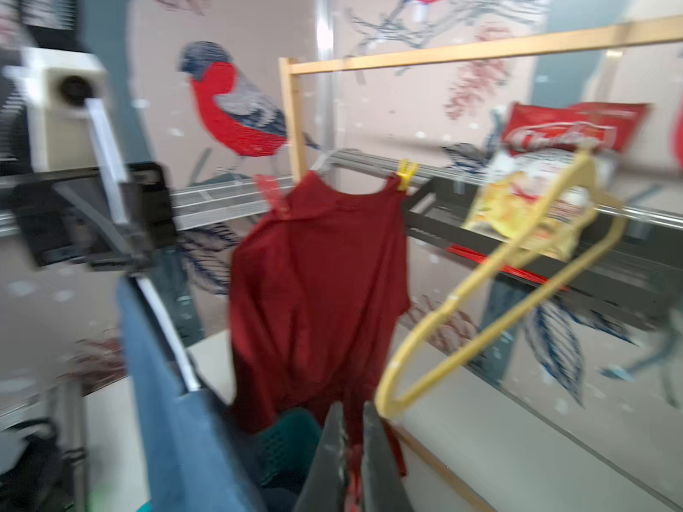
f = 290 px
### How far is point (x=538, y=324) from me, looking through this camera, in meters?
0.596 metres

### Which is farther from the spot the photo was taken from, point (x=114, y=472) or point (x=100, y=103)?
point (x=114, y=472)

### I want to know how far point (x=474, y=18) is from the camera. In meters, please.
0.526 metres

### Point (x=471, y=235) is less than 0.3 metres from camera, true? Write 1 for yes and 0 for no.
0

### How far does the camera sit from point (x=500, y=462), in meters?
0.515 metres

